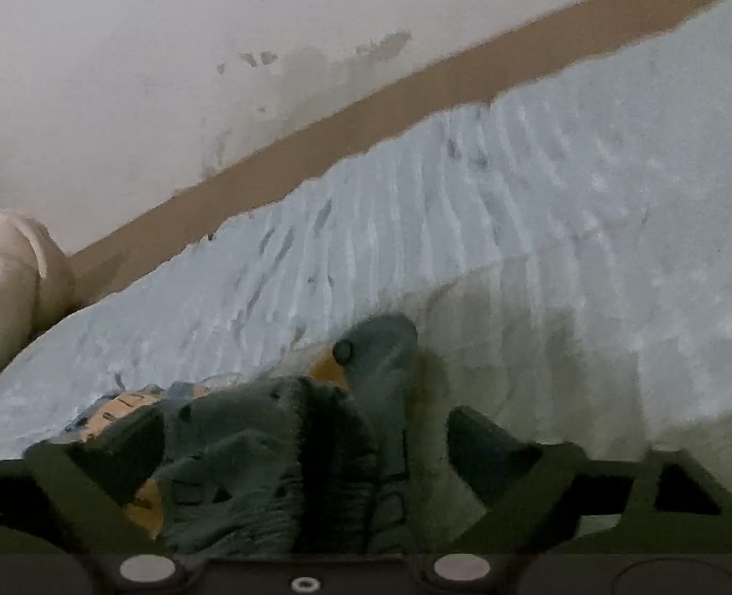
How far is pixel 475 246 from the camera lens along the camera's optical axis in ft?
0.934

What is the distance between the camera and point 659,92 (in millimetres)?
314

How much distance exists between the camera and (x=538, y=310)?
221 mm

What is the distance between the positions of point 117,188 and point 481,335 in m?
1.558

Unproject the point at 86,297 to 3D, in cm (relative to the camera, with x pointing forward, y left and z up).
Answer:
(100.7, 57.7, -0.1)

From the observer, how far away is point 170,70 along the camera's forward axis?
4.218 ft

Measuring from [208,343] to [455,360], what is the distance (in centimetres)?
21.0

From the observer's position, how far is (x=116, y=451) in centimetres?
11.1

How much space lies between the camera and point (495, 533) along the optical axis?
68mm

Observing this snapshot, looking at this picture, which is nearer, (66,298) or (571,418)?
(571,418)

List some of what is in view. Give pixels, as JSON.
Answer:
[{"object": "pants", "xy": [286, 436]}]

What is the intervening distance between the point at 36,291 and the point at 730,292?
99.3 cm

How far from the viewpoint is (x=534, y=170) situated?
313 mm

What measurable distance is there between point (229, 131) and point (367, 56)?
1.411 feet

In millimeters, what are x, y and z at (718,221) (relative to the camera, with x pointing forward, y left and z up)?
(201, -159, 32)

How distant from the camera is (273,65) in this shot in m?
1.260

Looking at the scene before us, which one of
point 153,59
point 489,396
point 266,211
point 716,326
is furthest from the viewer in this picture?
point 153,59

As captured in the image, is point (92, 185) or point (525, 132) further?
point (92, 185)
